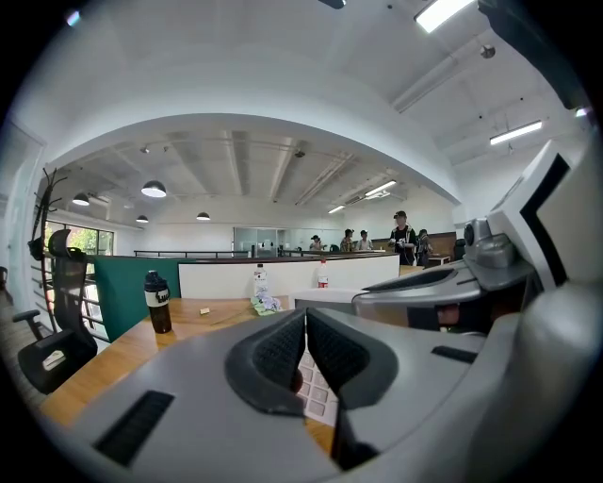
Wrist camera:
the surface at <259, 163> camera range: 12.1 feet
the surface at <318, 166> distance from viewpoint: 12.4 feet
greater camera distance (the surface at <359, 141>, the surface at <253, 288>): the surface at <359, 141>
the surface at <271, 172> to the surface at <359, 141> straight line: 11.2 feet
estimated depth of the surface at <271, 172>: 13.5 feet
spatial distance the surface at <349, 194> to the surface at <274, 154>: 9.1 feet
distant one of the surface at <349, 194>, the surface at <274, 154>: the surface at <349, 194>
